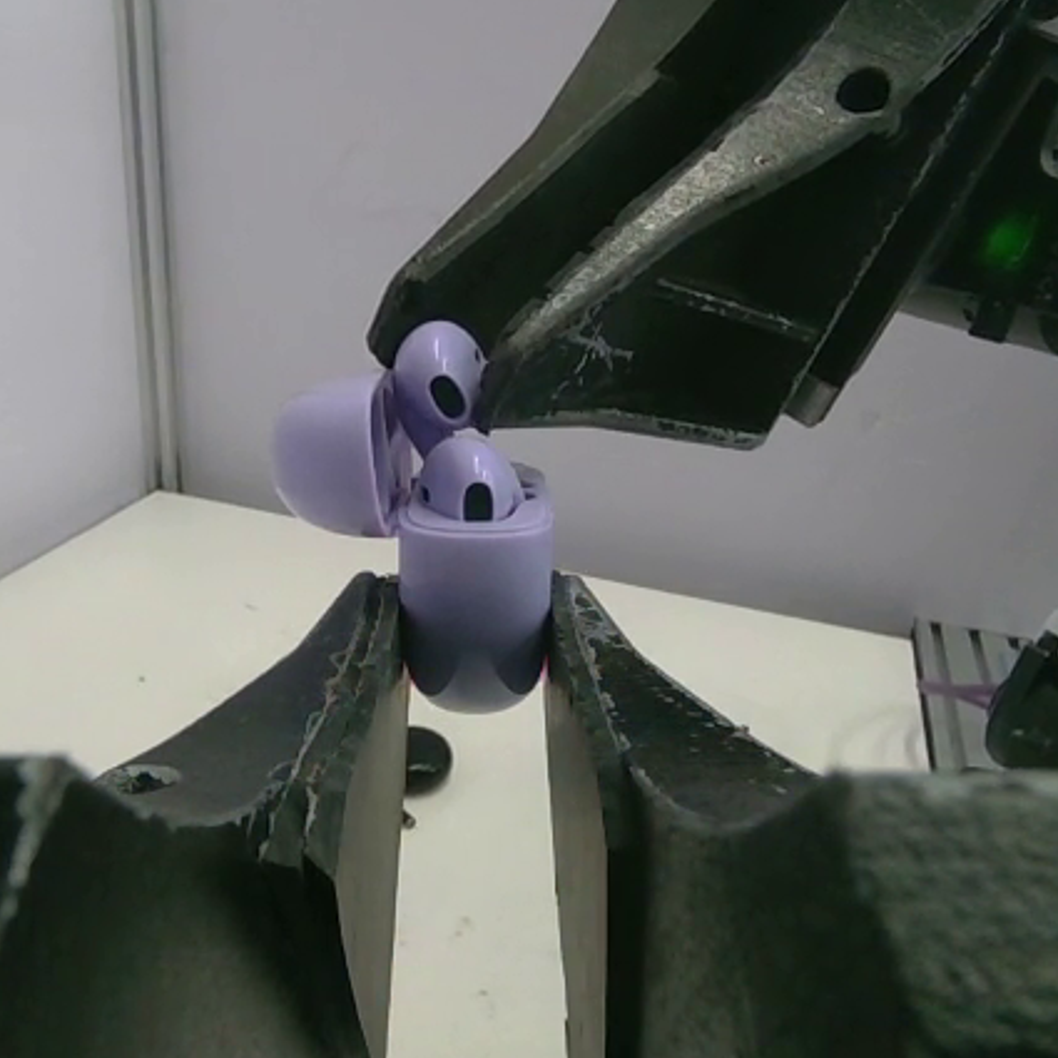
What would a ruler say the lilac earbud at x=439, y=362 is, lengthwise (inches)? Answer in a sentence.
The longest visible dimension of the lilac earbud at x=439, y=362 is 0.7 in.
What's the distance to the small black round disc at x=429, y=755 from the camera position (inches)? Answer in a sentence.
The small black round disc at x=429, y=755 lies at roughly 22.9 in from the camera.
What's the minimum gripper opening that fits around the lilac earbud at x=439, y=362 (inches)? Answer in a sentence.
To fit around the lilac earbud at x=439, y=362, the fingers should spread 0.5 in.
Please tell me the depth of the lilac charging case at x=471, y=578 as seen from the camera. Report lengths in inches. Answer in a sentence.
From the look of it, the lilac charging case at x=471, y=578 is 4.8 in from the camera.
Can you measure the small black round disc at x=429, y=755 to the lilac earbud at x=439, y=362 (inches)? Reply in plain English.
Straight-line distance, the small black round disc at x=429, y=755 to the lilac earbud at x=439, y=362: 19.1 in.
